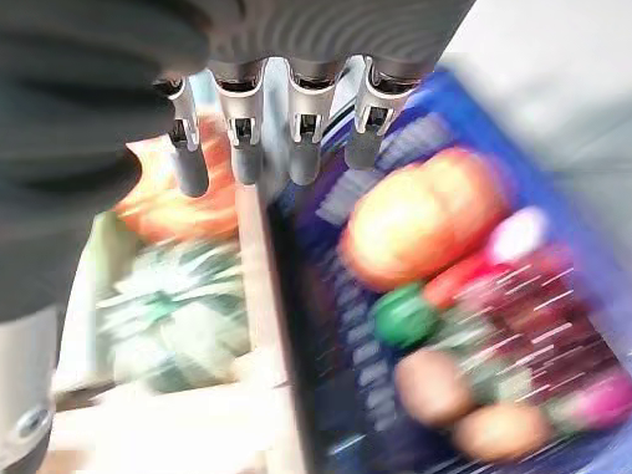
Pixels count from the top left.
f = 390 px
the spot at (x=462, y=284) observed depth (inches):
21.2
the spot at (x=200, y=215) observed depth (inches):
20.7
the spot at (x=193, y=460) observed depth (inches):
18.3
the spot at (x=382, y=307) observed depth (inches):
22.5
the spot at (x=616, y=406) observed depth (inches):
15.9
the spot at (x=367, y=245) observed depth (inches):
21.8
